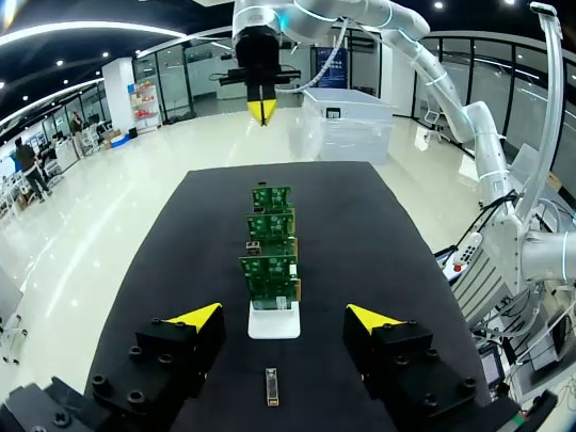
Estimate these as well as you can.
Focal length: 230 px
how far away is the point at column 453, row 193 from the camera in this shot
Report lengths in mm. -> 2125 mm
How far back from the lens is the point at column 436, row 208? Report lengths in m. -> 1.889 m
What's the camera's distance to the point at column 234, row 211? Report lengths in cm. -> 57.6 cm
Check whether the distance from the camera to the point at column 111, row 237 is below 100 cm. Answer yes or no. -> No
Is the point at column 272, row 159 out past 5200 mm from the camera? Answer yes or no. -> No
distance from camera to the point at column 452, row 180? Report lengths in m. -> 2.379 m
